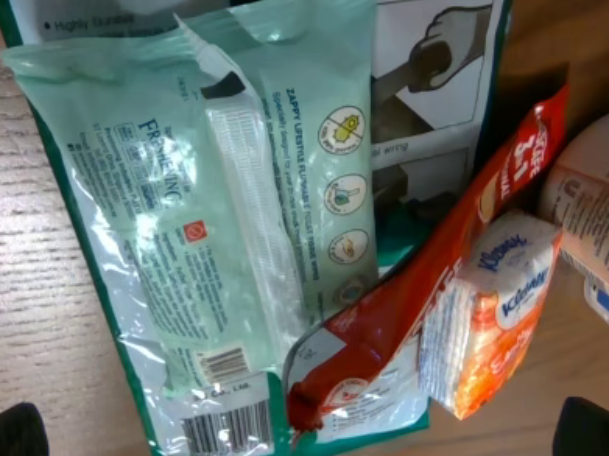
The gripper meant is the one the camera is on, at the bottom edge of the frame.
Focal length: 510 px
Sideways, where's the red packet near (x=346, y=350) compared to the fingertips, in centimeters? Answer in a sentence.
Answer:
The left-right offset of the red packet near (x=346, y=350) with respect to the end effector is 1.5 cm to the right.
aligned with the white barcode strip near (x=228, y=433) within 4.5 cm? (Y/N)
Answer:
N
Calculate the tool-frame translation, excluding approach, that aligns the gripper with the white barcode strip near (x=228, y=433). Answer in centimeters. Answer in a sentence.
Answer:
To center the white barcode strip near (x=228, y=433) on the tool axis, the gripper moves 2.8 cm to the left and 8.7 cm down.
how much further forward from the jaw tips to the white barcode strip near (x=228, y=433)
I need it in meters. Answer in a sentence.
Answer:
Depth-wise, along the approach, the white barcode strip near (x=228, y=433) lies in front of the fingers by 0.096 m.
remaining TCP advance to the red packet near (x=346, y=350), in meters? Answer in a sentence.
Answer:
The forward distance from the fingertips along the gripper's axis to the red packet near (x=346, y=350) is 0.048 m.
